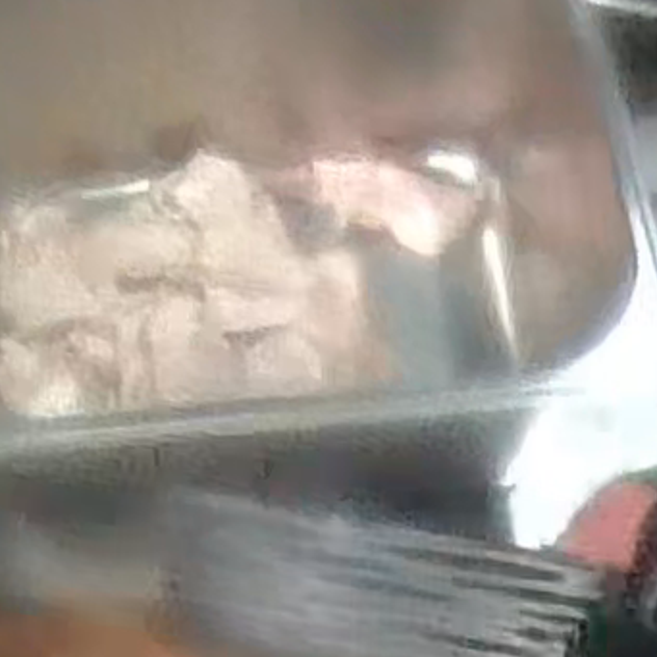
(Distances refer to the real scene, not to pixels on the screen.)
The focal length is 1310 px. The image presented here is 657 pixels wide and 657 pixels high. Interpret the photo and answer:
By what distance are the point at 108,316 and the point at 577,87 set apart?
1.063 ft

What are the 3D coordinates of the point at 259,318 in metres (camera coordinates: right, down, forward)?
(-0.033, -0.004, 0.636)

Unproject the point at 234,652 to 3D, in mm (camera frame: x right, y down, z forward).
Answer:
(-41, 139, 552)

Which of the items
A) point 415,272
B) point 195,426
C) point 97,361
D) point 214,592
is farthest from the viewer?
point 415,272

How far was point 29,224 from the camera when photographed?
0.697 meters

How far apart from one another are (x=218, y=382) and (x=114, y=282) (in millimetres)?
80

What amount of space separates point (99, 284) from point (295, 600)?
20.6 centimetres

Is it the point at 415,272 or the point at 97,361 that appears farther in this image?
the point at 415,272

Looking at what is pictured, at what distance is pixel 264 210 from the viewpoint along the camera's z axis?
2.316ft

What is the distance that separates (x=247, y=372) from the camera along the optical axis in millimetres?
623

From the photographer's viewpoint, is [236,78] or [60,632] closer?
[60,632]

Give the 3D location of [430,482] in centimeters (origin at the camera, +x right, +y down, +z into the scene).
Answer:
(4.8, 7.3, 61.7)

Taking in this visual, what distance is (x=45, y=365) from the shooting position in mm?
650

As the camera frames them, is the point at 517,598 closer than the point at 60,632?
Yes

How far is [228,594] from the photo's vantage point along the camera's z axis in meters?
0.545

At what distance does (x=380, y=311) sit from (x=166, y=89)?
184mm

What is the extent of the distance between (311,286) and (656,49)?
132.4 cm

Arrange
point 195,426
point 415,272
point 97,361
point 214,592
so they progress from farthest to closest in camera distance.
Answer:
point 415,272, point 97,361, point 214,592, point 195,426

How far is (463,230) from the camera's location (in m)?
0.707

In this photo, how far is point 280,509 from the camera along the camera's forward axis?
1.674ft

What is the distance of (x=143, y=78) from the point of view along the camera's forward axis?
2.427ft

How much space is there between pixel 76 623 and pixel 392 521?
0.538 ft

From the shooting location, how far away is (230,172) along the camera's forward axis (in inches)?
27.99
